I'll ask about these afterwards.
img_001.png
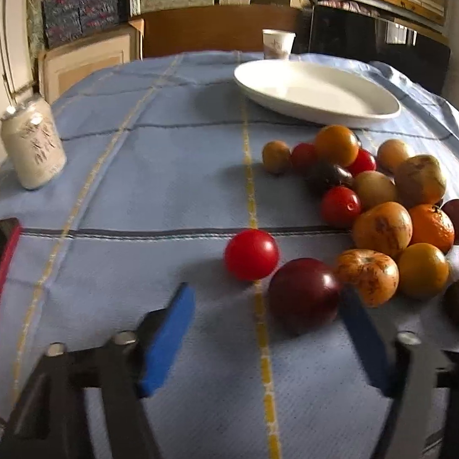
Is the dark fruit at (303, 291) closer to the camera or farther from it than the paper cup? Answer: closer
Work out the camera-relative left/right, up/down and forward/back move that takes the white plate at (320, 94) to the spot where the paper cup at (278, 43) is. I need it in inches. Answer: 2.6 to the left, 6.7 up and 2.7 forward
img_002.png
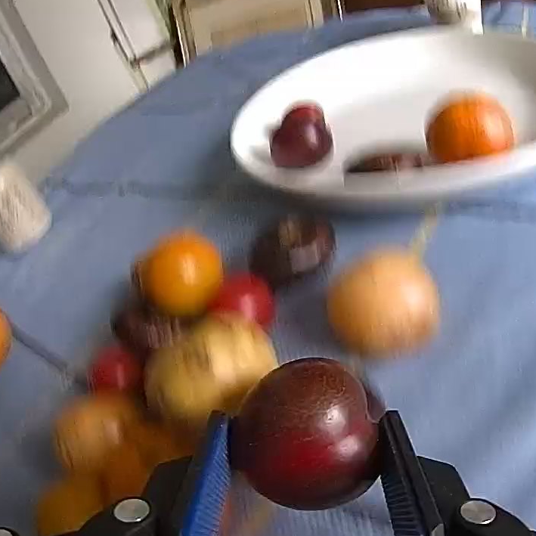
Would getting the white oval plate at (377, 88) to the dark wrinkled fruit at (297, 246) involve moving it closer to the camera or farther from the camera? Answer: closer
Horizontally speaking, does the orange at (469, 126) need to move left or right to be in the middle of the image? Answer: left
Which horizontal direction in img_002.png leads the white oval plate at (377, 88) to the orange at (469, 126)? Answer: right
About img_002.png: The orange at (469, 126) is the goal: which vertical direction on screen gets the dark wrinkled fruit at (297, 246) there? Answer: up
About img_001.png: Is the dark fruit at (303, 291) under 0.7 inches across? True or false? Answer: false
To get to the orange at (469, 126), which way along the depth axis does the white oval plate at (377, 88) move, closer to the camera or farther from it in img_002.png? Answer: closer
